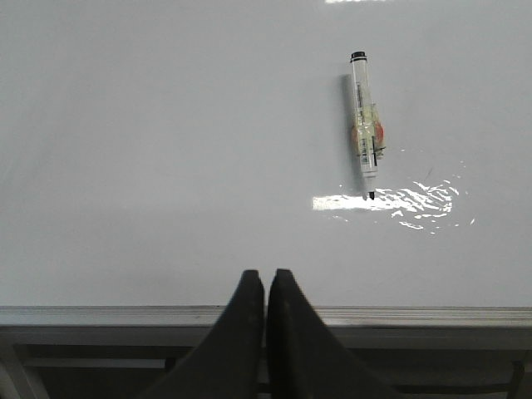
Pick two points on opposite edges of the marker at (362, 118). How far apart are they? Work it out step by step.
True span: about 13.4 cm
Edges: (352, 53), (374, 194)
Span in pixels = sqrt((374 - 352)^2 + (194 - 53)^2) = 143 px
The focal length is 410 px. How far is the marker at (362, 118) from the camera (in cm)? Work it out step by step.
Depth = focal length * true span / span in pixels = 410 * 13.4 / 143 = 38.4 cm
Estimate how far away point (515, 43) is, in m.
0.397
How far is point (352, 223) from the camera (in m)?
0.391
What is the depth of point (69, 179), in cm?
40.7
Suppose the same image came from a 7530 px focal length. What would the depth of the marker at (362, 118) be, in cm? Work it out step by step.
Depth = focal length * true span / span in pixels = 7530 * 13.4 / 143 = 705.6 cm
